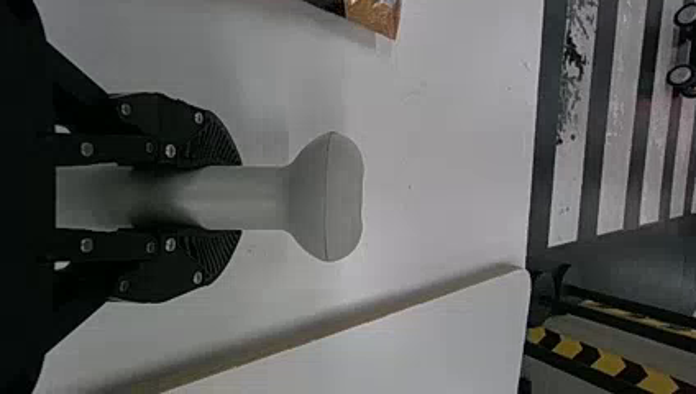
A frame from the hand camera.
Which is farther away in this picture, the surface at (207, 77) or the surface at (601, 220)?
the surface at (601, 220)
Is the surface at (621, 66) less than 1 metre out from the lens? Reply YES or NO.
NO
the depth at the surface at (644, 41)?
2.79 metres
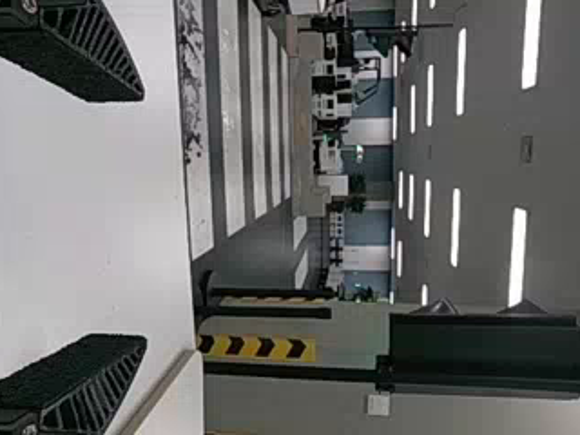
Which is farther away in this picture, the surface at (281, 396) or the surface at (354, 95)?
the surface at (354, 95)
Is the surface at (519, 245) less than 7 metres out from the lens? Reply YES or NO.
YES
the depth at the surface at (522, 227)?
3.82 metres
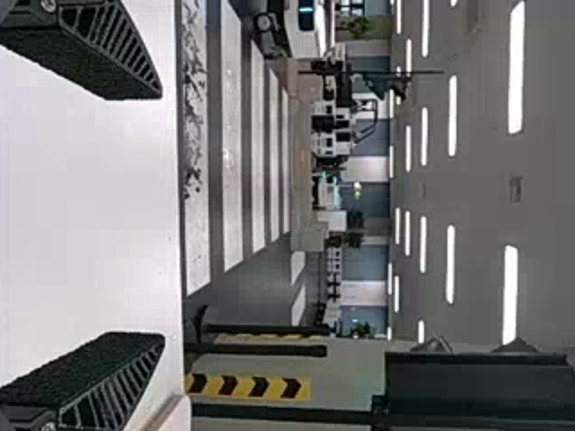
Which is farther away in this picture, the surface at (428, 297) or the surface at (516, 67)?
the surface at (428, 297)
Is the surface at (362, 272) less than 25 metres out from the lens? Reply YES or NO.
YES
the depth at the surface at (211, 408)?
1.54 metres
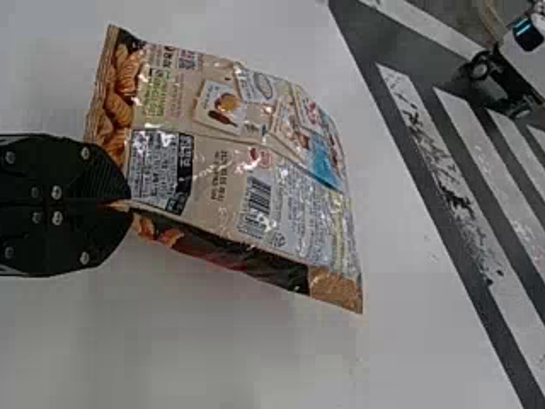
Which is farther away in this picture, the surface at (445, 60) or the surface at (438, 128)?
the surface at (445, 60)
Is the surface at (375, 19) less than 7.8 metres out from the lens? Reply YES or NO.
YES
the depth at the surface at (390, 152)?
0.51 metres
